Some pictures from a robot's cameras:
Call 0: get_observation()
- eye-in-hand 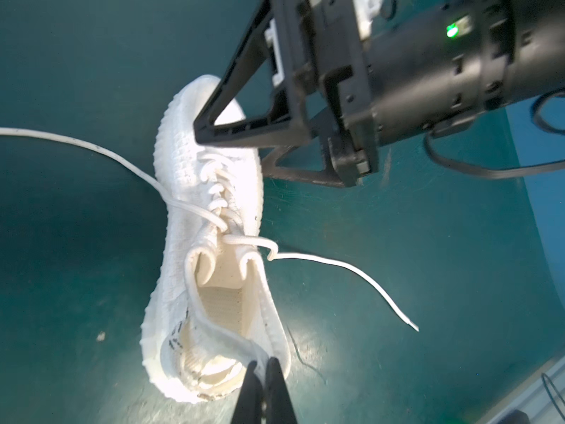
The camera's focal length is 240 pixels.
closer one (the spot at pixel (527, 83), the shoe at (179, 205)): the spot at pixel (527, 83)
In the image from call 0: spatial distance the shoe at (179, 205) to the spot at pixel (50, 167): 11.0cm
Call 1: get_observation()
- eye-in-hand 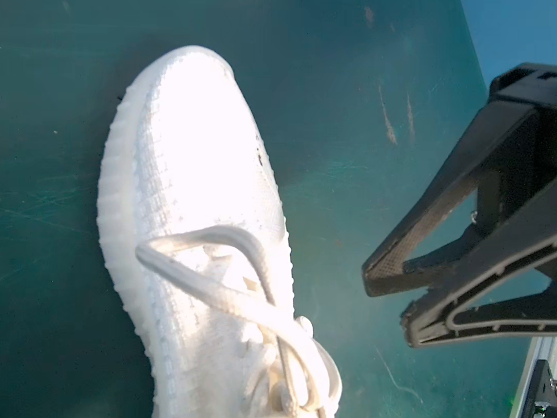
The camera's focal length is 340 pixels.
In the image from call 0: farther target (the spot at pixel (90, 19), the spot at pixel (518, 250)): the spot at pixel (518, 250)
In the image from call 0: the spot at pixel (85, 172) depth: 18.4cm
